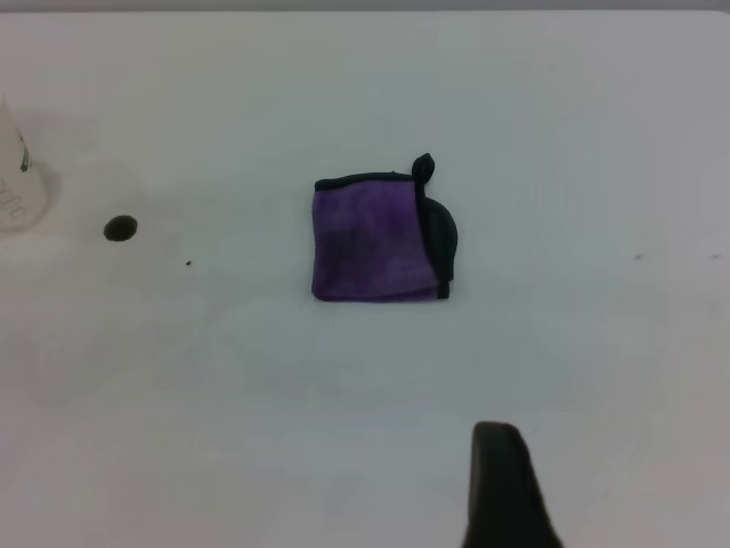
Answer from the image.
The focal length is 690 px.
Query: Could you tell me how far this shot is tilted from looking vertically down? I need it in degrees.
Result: 33
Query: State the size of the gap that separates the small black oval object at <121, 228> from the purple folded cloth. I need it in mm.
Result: 154
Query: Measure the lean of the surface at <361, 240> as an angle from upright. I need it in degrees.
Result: 84
